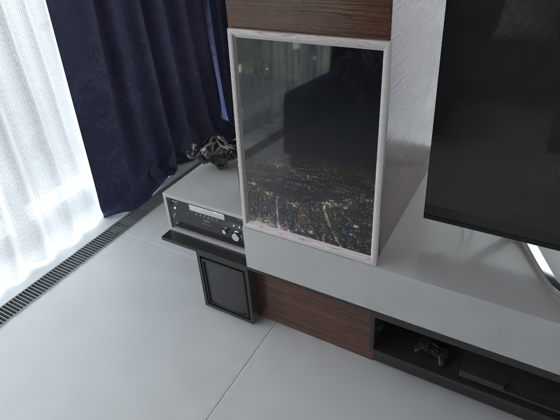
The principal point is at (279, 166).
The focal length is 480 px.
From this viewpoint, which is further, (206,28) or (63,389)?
(206,28)

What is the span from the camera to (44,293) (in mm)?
2232

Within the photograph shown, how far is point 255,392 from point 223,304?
41 cm

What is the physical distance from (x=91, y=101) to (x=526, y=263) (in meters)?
2.10

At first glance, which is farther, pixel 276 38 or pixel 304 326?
pixel 304 326

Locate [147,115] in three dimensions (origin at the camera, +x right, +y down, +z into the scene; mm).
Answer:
(-790, -310, 2888)

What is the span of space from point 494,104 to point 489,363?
84 centimetres

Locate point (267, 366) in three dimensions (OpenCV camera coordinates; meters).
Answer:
(-0.05, 0.75, 1.82)

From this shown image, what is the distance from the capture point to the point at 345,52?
1283 mm

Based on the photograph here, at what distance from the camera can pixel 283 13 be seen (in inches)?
52.4

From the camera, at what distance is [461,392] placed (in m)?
1.66

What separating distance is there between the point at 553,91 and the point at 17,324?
7.20ft

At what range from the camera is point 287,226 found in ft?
5.41

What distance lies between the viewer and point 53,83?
2.34 meters

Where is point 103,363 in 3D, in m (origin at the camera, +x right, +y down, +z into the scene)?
(-0.69, 0.76, 1.87)

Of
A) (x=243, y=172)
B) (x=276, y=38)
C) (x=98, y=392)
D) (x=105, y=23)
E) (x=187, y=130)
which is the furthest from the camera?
(x=187, y=130)

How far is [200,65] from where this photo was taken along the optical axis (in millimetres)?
3245

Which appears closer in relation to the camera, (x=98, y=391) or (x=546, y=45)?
(x=546, y=45)

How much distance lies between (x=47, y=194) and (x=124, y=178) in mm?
470

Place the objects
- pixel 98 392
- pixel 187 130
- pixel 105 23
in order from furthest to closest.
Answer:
1. pixel 187 130
2. pixel 105 23
3. pixel 98 392

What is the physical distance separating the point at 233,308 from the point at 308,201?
73 cm

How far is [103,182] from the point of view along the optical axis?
8.84 ft

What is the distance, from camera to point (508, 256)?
5.00 ft
